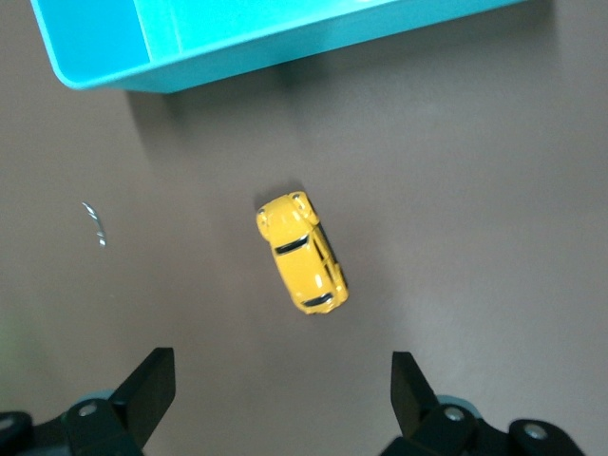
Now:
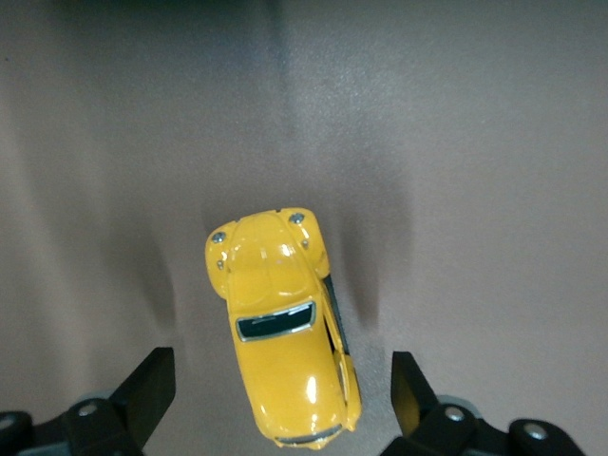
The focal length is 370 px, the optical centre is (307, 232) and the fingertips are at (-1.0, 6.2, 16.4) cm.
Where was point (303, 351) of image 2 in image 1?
[306, 259]
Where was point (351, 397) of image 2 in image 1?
[336, 283]
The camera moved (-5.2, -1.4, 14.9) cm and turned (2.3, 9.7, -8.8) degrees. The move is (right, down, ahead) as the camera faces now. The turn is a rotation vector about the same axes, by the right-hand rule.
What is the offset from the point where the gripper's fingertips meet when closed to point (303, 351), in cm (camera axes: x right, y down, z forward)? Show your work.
In image 1: (306, 259)
Lens distortion: small
Corrected for the turn = (306, 259) rotated by (-2.3, -9.7, 8.8) degrees = (237, 269)
Disparity in y = 269 - 351 = -82 px
Pixels from centre = 269 - 232 = 37 px
Depth = (focal length * move down - pixels from centre * move ahead) / disparity = (370 * (-1.4) - 37 * 14.9) / (-82) = (-518 - 551.3) / (-82) = -1069.3 / (-82) = 13.0 cm
Right of the camera = (x - centre x) * depth / focal length = (303 - 307) * 13.0 / 370 = -0.1 cm
Down from the camera = (y - centre y) * depth / focal length = (351 - 232) * 13.0 / 370 = 4.2 cm
Offset = (right, down, depth) - fingertips = (-0.1, 4.2, 13.0) - (-1.0, 6.2, 16.4) = (0.9, -2.0, -3.4) cm
Between the fingers? no
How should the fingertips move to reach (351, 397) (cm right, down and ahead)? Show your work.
In image 1: (336, 283)
Lens distortion: small
Corrected for the turn = (336, 283) rotated by (-2.3, -9.7, 8.8) degrees = (264, 297)
Disparity in y = 297 - 397 = -100 px
Pixels from centre = 297 - 232 = 65 px
Depth = (focal length * move down - pixels from centre * move ahead) / disparity = (370 * (-1.4) - 65 * 14.9) / (-100) = (-518 - 968.5) / (-100) = -1486.5 / (-100) = 14.9 cm
Right of the camera = (x - centre x) * depth / focal length = (351 - 307) * 14.9 / 370 = 1.8 cm
Down from the camera = (y - centre y) * depth / focal length = (397 - 232) * 14.9 / 370 = 6.6 cm
Offset = (right, down, depth) - fingertips = (1.8, 6.6, 14.9) - (-1.0, 6.2, 16.4) = (2.8, 0.4, -1.5) cm
Between the fingers? maybe
